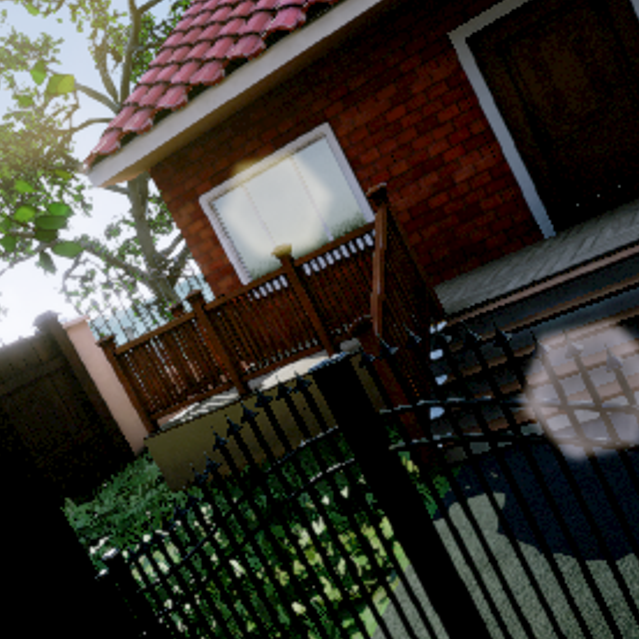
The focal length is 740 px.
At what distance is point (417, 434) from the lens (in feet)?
16.4

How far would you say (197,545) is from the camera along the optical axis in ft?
9.15

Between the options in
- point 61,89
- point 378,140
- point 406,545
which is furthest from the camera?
point 378,140

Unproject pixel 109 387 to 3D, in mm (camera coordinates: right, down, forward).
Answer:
(-2920, 950, 11057)

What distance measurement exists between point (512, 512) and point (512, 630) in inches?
36.7

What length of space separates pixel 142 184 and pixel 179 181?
2344 cm

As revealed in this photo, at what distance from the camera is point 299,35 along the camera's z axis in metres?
7.13

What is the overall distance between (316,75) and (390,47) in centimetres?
90

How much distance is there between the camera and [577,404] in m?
1.92

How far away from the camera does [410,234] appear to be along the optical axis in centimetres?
793

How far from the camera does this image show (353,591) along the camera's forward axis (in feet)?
13.6

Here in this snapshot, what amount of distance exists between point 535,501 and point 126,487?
6.49 metres

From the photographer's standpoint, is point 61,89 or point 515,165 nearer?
point 61,89

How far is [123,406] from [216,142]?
172 inches

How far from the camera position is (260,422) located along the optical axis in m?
7.10

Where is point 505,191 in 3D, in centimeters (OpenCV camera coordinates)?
(189, -130, 728)

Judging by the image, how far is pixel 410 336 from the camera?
210 cm

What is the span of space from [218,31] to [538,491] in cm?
731

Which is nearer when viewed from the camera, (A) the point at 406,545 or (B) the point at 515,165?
(A) the point at 406,545

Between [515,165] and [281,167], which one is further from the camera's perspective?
[281,167]

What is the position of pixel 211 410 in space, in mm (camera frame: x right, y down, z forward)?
(-998, 864, 7333)

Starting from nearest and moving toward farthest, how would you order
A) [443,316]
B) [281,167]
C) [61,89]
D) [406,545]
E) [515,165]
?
[61,89] → [406,545] → [443,316] → [515,165] → [281,167]

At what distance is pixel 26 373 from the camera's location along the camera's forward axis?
10111 mm
